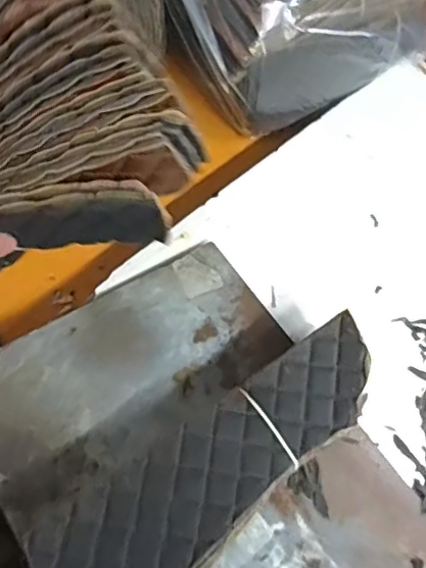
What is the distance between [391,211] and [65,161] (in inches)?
13.84

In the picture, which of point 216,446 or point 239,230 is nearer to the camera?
point 216,446

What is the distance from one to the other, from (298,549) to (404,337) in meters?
0.189

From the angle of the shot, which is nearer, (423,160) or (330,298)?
(330,298)

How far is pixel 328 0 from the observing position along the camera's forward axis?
0.548 meters

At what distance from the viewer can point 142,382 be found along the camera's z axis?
1.555 ft

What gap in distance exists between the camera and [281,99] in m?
0.583

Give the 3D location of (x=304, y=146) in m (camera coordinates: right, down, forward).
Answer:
(0.095, -0.142, 0.585)

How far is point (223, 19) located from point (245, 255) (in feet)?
0.750

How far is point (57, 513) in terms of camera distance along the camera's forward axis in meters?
0.392

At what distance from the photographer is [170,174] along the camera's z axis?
1.163 feet

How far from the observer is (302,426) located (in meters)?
0.421

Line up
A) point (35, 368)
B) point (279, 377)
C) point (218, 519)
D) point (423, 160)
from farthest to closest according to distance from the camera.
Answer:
point (423, 160) → point (35, 368) → point (279, 377) → point (218, 519)

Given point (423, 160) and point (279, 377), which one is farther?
point (423, 160)

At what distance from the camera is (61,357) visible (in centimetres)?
47.9

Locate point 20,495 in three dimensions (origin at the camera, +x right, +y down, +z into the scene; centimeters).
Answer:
(-14.0, 15.3, 44.4)

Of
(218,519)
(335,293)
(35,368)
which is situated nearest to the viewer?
(218,519)

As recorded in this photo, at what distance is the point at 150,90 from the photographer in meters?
0.310

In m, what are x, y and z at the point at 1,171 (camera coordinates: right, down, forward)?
(-0.125, -0.067, 0.337)

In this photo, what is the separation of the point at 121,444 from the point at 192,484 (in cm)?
8.1

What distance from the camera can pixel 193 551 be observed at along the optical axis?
380 millimetres

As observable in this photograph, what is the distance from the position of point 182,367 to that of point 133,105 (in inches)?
9.31

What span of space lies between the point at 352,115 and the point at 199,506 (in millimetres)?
416
